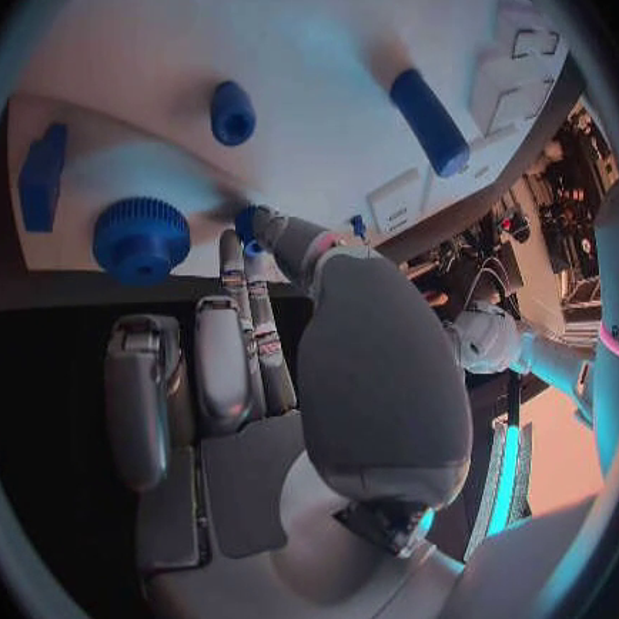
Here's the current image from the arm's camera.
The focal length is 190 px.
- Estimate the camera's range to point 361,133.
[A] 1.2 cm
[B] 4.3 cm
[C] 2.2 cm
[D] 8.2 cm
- D
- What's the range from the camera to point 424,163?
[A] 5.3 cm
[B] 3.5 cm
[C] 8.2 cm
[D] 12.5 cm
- D
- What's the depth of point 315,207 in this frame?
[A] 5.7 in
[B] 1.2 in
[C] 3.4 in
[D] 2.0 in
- A
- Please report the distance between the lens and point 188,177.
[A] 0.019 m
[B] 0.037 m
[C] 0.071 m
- C
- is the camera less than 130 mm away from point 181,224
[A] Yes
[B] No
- A
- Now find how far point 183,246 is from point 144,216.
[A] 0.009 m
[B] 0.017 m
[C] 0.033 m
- C
